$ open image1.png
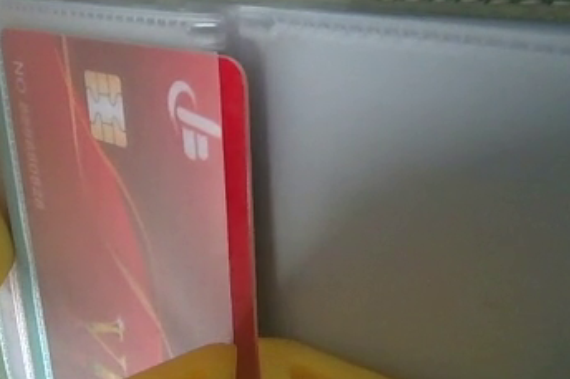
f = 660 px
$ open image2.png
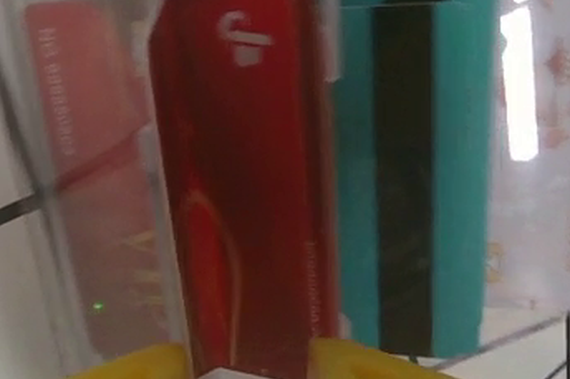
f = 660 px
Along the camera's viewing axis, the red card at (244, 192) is 13.0 centimeters out.
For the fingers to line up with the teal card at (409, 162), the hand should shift 3.5 centimeters to the right.
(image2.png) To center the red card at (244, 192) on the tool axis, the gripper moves 0.0 centimeters to the left and 0.4 centimeters up.
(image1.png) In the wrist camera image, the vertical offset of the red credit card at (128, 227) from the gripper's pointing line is 1.3 centimeters up.
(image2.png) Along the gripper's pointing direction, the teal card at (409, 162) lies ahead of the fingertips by 5.4 centimeters.
